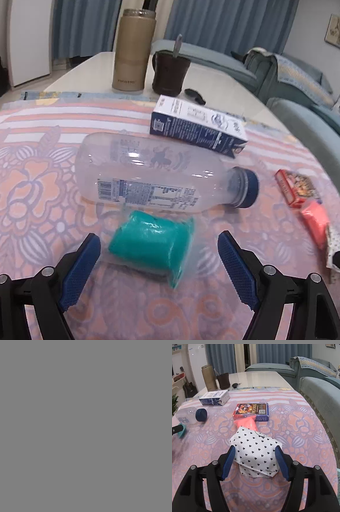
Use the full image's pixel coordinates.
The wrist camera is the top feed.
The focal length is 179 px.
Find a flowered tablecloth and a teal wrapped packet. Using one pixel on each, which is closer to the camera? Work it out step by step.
Flowered tablecloth: at (15, 199), depth: about 13.7 cm
Teal wrapped packet: at (151, 249), depth: about 11.4 cm
Comparison: 11.4 < 13.7
Closer: teal wrapped packet
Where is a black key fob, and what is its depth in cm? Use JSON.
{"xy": [196, 95], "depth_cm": 37.6}
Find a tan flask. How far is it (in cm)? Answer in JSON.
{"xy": [134, 49], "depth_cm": 26.3}
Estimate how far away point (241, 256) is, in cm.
8.1
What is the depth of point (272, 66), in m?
0.748
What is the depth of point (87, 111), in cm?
26.0
